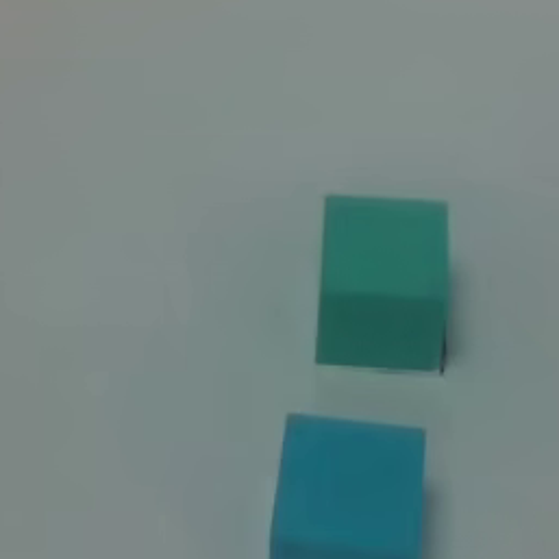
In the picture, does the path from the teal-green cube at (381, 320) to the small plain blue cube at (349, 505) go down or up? down
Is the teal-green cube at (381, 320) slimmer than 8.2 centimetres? Yep.
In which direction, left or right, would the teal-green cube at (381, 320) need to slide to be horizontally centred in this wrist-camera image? left
